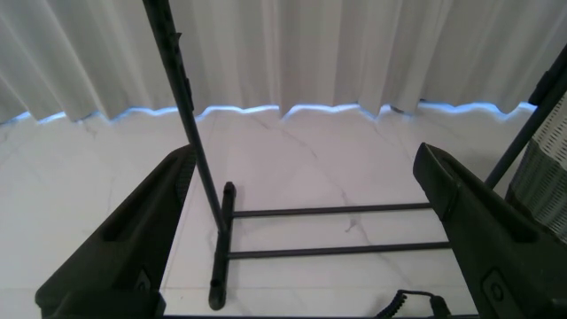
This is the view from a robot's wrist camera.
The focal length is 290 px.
Point (411, 245) or point (11, 128): which one is nearer the camera? Tell me briefly.
I'd say point (411, 245).

Compared with point (422, 58), is point (538, 120) closer to the camera? (yes/no)
Yes.

Need the closer of point (442, 48) and point (322, 246) to the camera. Tell me briefly.
Point (322, 246) is closer.

the depth at point (388, 136)? Tell me briefly.
That's 1201 mm.

Determine the distance from point (322, 246) to point (442, 48). Tell me briefly.
It's about 923 mm.

Could you work out the distance between point (411, 245) and point (11, 128)? Tell me briefly.
Best guess: 1704 mm.

